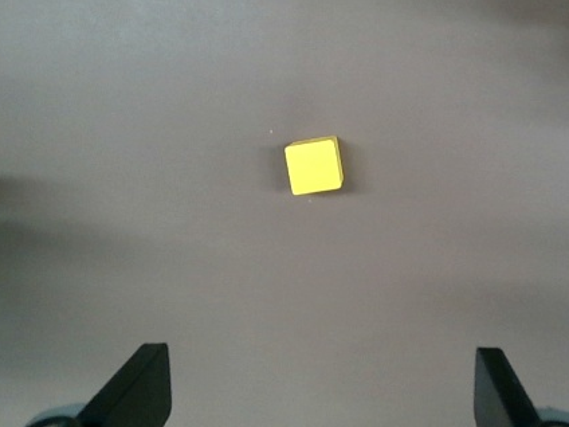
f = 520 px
Question: Relative to the hand, does the block fall on the left or right?
Answer: left

Question: How far ahead along the tool axis is the block from the TCP, in centimeters? Leave out the unit.
Answer: 35.4

